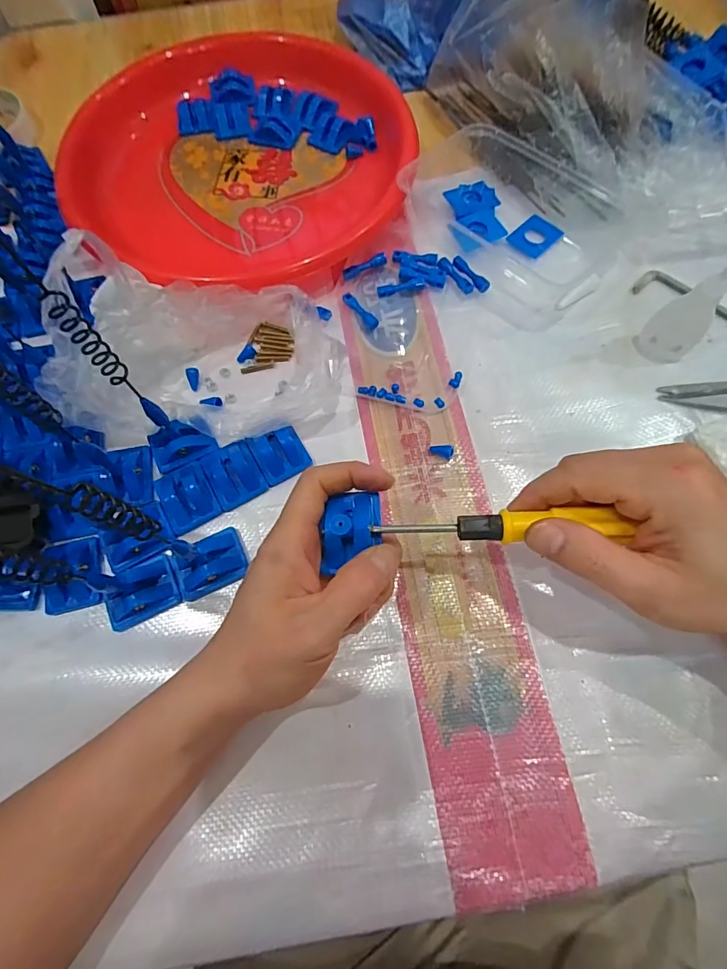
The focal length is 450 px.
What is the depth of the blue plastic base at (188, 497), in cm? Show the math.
Edges: (214, 458), (168, 532)
Actual span ≈ 5.9 cm
Span in the image = sqrt((214 - 168)^2 + (532 - 458)^2) = 87 px
Depth = focal length * actual span / span in the image = 450 * 5.9 / 87 = 30.5 cm
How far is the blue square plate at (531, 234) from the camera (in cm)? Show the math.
Edges: (517, 251), (551, 223)
Actual span ≈ 3.7 cm
Span in the image = sqrt((551 - 517)^2 + (251 - 223)^2) = 44 px
Depth = focal length * actual span / span in the image = 450 * 3.7 / 44 = 37.8 cm
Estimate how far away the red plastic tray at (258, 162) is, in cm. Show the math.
Edges: (56, 157), (418, 157)
Actual span ≈ 32.0 cm
Span in the image = 418 - 56 = 362 px
Depth = focal length * actual span / span in the image = 450 * 32.0 / 362 = 39.8 cm
